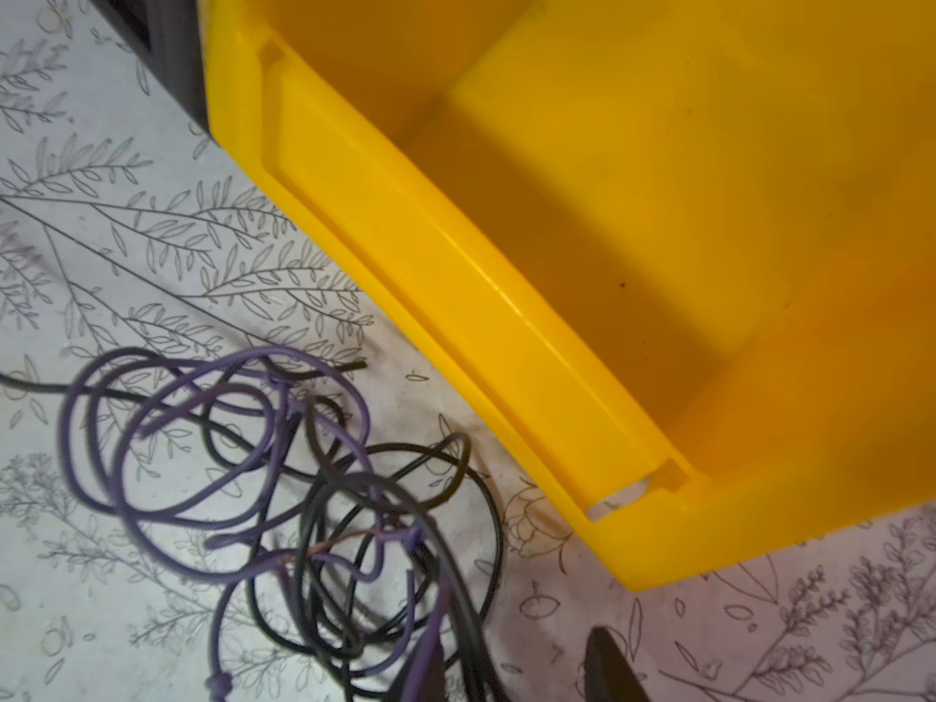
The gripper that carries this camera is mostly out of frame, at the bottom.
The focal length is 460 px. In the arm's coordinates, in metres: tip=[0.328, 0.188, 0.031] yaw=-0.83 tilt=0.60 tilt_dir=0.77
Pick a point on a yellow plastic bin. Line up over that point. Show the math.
Yellow plastic bin: at (774, 253)
Spot straight below the gripper: (518, 629)
Offset right in the picture: about 0.065 m
Offset up in the picture: about 0.089 m
Picture right, in the arm's axes = (cos(yaw), sin(yaw)) = (cos(-0.83), sin(-0.83)) = (0.675, -0.738)
Picture up, in the arm's axes = (-sin(yaw), cos(yaw)) = (0.738, 0.675)
Move = offset right * picture right + offset up * picture up = 0.065 * (0.675, -0.738) + 0.089 * (0.738, 0.675) = (0.110, 0.012) m
Target = tip + move = (0.328, 0.188) + (0.110, 0.012) = (0.438, 0.200) m
Length of the move = sqrt(0.110^2 + 0.012^2) = 0.111 m
Lined up to begin with (within 0.02 m)? 0.111 >= 0.02, so no
